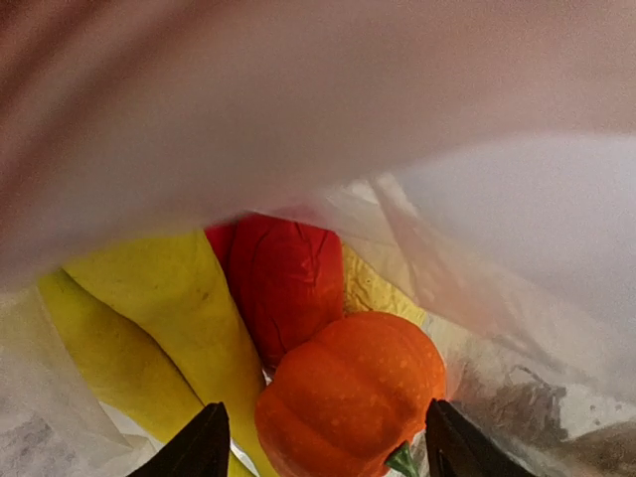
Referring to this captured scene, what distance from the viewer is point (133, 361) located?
0.10 m

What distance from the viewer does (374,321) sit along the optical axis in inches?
4.55

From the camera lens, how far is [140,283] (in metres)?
0.09

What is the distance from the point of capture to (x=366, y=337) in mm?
108

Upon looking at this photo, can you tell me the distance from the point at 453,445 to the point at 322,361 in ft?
0.16

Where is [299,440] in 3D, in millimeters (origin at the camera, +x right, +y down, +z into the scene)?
(-8, 63, 95)

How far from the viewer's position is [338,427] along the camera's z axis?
0.307 feet

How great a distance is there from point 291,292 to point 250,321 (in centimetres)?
2.2

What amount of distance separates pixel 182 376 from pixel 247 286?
44 mm

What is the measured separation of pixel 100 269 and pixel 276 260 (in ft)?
0.21

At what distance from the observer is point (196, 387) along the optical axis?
11.4 centimetres

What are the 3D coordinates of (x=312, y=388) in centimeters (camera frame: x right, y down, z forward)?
(-0.4, 4.5, 9.9)

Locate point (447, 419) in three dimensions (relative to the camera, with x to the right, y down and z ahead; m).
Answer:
(0.032, 0.045, 0.075)

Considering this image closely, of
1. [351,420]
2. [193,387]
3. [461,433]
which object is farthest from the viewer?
[193,387]

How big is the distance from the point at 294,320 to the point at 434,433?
0.07 meters

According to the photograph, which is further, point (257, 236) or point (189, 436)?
point (257, 236)

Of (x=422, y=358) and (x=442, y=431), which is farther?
(x=422, y=358)

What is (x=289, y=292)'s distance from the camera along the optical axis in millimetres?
125

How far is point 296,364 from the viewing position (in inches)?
4.19

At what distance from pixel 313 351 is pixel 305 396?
1.6 centimetres

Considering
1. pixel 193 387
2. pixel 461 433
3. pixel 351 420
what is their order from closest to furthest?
pixel 461 433 < pixel 351 420 < pixel 193 387

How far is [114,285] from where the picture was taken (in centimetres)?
8.5

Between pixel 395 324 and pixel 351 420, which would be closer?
pixel 351 420
